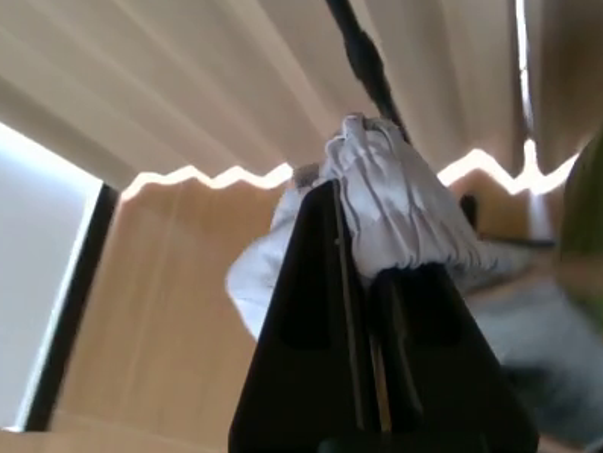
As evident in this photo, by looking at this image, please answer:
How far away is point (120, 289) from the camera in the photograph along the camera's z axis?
1.67 m

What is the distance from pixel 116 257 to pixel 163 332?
1.168 feet

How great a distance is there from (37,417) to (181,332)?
615mm

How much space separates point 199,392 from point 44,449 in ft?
2.03

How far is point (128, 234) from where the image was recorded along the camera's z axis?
5.680ft

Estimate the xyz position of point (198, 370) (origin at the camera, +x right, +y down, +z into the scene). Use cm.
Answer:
(-30.1, 41.8, 145.2)

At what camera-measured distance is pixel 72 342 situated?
5.590ft

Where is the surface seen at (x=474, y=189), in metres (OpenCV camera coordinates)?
(0.434, -0.094, 1.226)

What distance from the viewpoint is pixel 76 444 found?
1.56 metres

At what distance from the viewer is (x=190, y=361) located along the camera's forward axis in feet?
4.83

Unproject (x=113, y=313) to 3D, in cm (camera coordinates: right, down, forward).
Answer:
(-62.7, 29.0, 166.1)

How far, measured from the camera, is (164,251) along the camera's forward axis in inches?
64.18

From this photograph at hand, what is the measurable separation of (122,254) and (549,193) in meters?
1.34

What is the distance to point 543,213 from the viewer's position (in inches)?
44.74

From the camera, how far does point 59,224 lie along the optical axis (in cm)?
165.2

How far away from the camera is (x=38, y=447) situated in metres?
1.62
